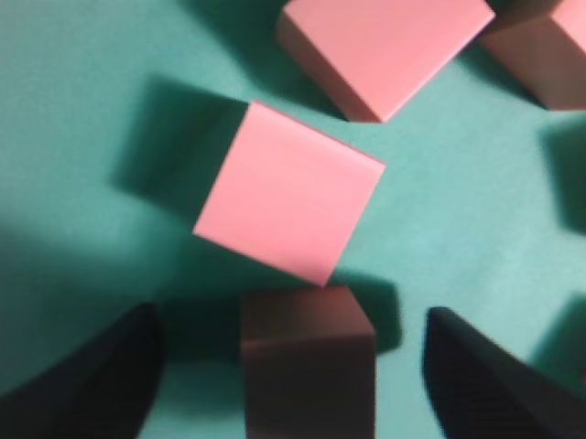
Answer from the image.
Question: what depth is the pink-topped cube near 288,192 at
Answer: 3.6 in.

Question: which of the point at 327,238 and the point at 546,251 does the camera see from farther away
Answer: The point at 546,251.

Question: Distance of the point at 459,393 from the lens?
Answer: 3.8 in.

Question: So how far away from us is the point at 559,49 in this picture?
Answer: 3.9 in.

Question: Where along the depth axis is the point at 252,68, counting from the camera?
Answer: 4.5 in.

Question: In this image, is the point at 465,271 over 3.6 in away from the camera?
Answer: Yes.

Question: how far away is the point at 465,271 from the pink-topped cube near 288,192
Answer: 2.7 in.

